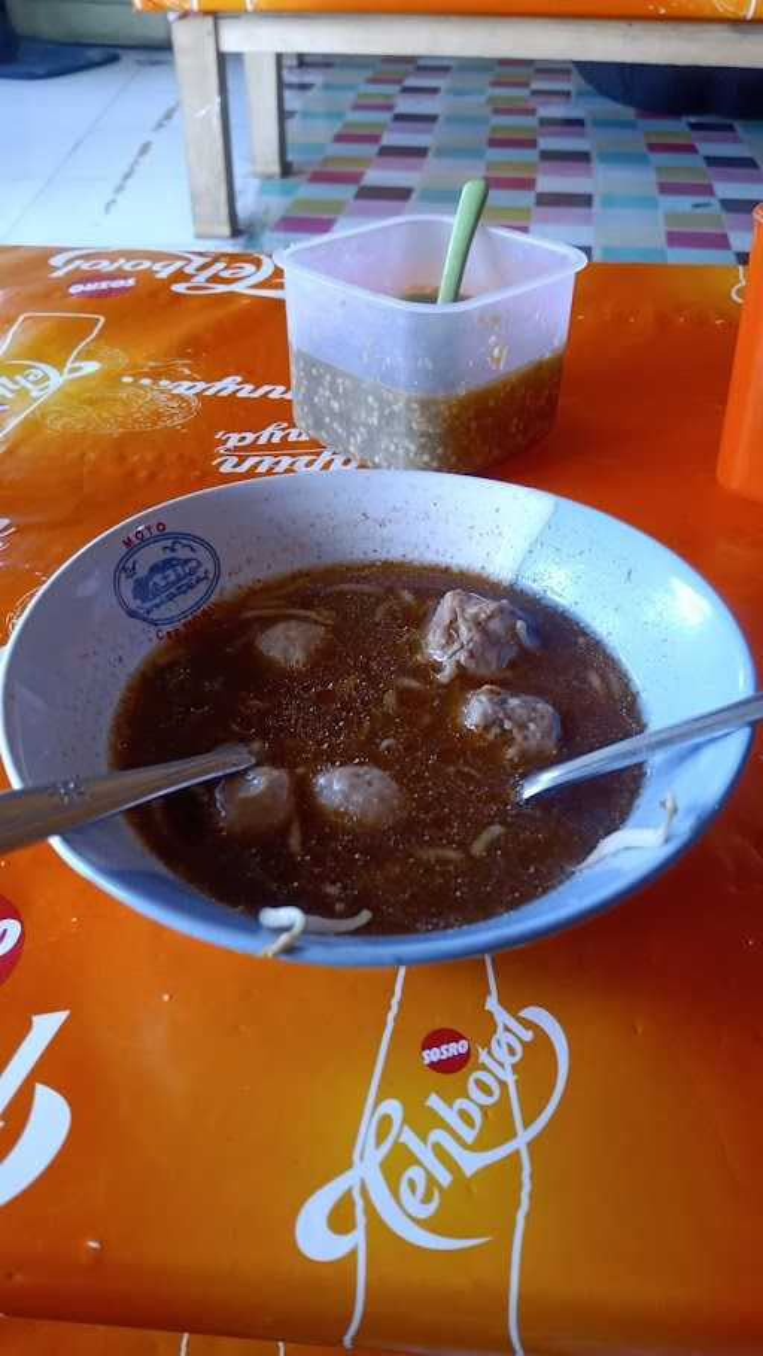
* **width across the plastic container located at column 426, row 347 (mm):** 108
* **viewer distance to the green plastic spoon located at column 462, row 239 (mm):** 620
